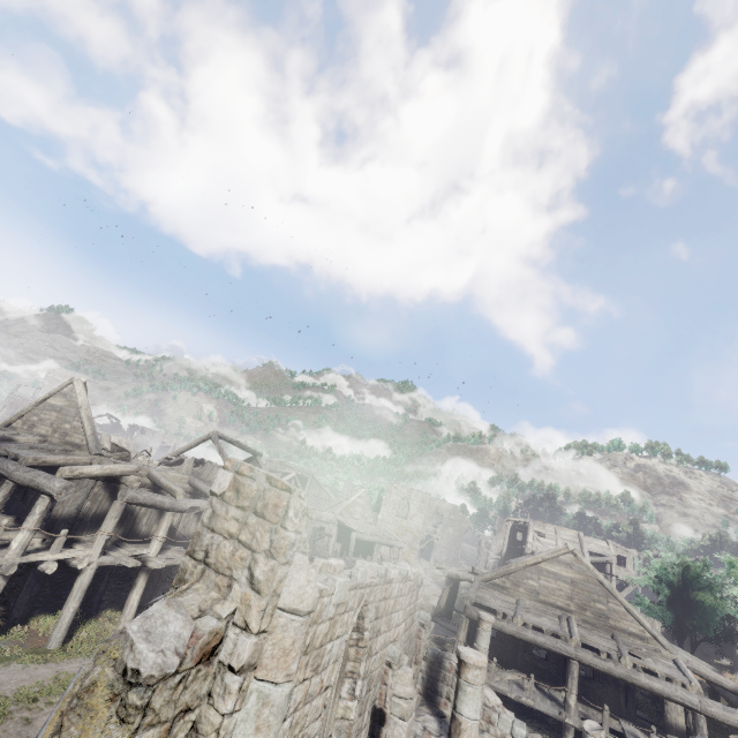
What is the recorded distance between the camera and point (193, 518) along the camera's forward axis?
61.9ft

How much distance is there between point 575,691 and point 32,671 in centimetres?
1885

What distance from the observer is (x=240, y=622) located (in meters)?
4.00

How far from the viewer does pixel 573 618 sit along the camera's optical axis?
17.5 metres

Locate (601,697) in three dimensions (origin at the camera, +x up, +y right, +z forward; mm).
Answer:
(-14433, 10223, 16234)

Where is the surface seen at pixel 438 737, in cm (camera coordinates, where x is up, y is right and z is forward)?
(-1232, 233, 1234)

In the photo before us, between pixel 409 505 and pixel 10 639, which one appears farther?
pixel 409 505

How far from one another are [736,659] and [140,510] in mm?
45666

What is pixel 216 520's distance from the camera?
4.59 metres

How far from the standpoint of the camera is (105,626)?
1368 cm

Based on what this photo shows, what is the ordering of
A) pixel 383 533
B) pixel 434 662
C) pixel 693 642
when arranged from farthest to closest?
pixel 383 533 → pixel 693 642 → pixel 434 662

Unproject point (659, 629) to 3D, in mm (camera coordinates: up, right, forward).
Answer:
(-14644, 16333, 20781)

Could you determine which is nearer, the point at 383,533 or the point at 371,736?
the point at 371,736

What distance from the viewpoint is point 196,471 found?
20875 millimetres

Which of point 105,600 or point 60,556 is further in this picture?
point 105,600

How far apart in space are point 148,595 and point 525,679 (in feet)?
57.8

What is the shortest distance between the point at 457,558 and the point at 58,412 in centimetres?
6669

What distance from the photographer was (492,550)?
6594cm

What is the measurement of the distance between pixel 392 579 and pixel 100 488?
1244cm

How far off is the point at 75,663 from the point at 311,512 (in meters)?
23.1

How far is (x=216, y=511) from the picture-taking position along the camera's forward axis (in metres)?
4.64

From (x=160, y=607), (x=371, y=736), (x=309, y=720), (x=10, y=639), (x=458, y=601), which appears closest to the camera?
(x=160, y=607)

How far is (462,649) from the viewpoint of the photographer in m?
7.30
